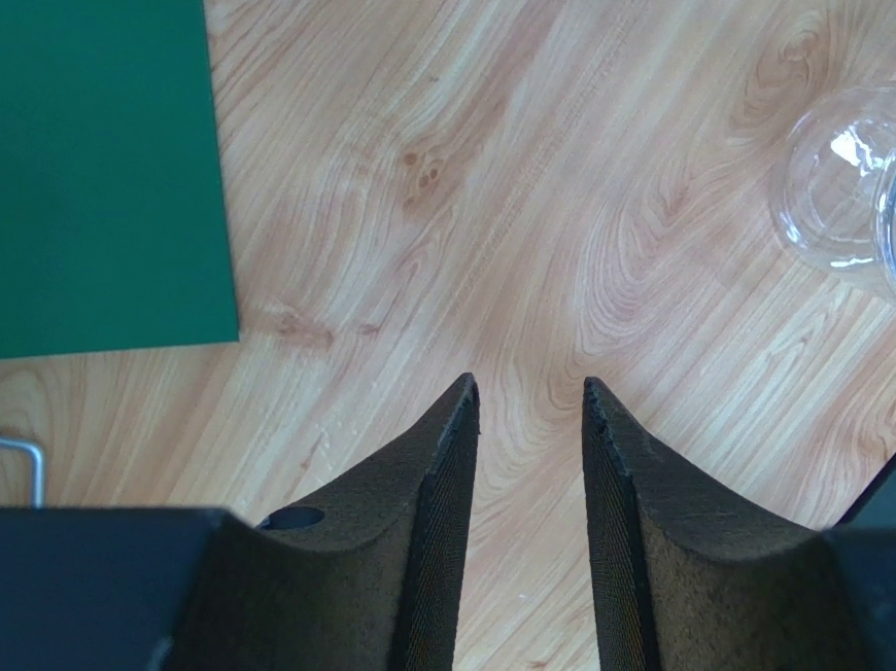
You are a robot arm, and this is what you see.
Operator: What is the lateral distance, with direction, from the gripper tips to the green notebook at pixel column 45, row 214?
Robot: About 7.7 inches to the left, I think.
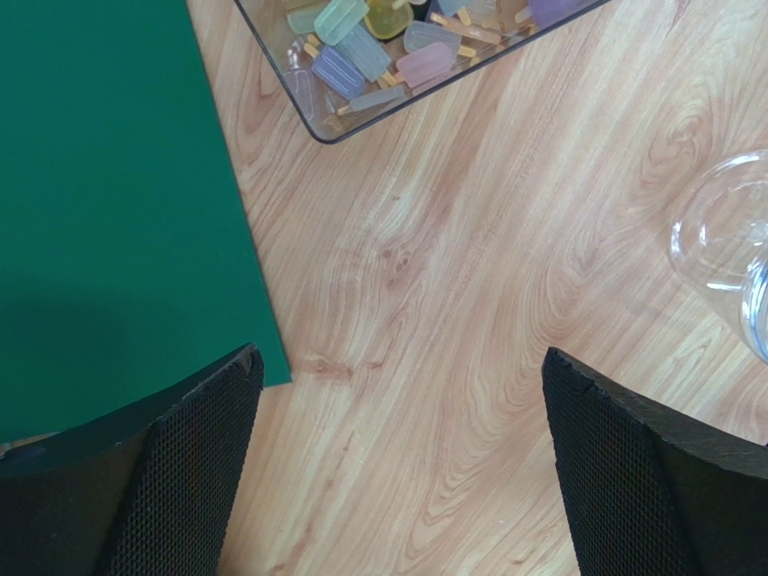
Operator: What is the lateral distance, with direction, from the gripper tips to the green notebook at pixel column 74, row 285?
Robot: About 7.8 inches to the left, I think.
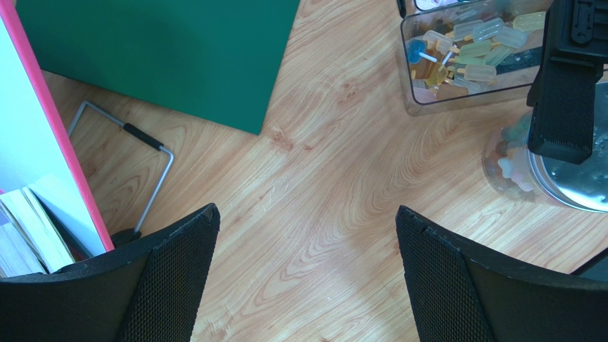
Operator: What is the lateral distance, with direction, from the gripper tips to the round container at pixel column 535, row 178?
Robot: About 6.5 inches to the right, I think.
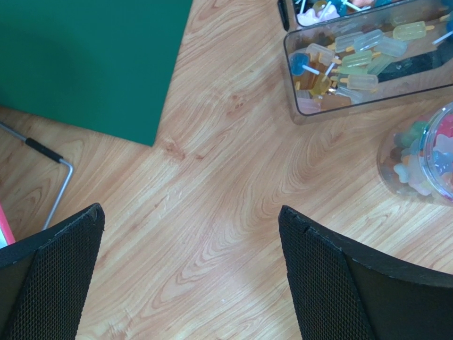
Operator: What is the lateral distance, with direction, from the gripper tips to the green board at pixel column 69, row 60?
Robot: About 5.8 inches to the left, I think.
